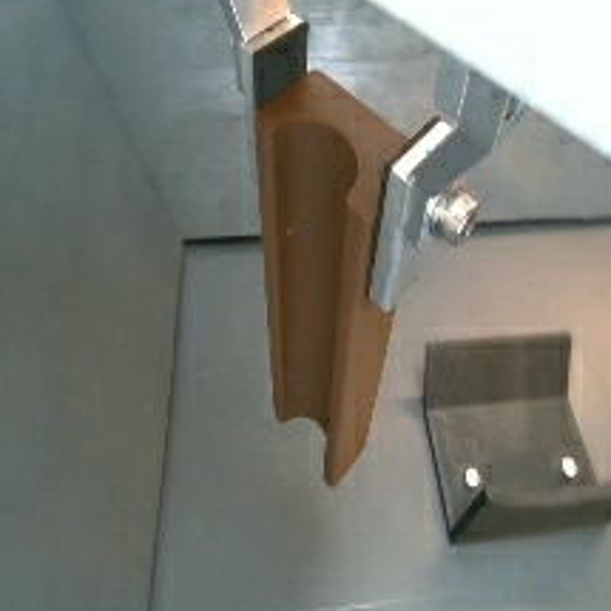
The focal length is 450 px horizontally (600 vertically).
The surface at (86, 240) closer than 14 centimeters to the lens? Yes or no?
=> no
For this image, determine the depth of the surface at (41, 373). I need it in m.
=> Approximately 0.278 meters.
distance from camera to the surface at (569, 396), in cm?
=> The surface at (569, 396) sits about 37.3 centimeters away.
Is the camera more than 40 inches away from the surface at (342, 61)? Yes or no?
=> no
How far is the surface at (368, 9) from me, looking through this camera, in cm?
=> 41.8 centimeters, roughly.
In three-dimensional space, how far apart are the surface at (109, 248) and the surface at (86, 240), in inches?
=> Best guess: 0.8 inches.
